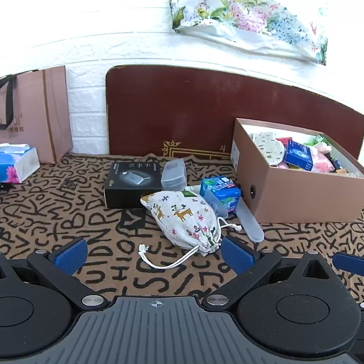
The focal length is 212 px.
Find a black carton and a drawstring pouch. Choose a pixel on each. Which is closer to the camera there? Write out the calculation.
Black carton: pixel (131, 184), depth: about 36.7 cm
Drawstring pouch: pixel (185, 219), depth: about 27.6 cm
Comparison: 27.6 < 36.7
Closer to the camera: drawstring pouch
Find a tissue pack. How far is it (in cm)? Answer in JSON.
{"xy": [10, 164], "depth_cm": 40.7}
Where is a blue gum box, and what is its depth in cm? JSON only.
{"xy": [222, 191], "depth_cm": 34.0}
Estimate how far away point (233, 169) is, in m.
0.52
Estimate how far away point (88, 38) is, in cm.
44.6
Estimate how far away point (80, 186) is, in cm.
43.5
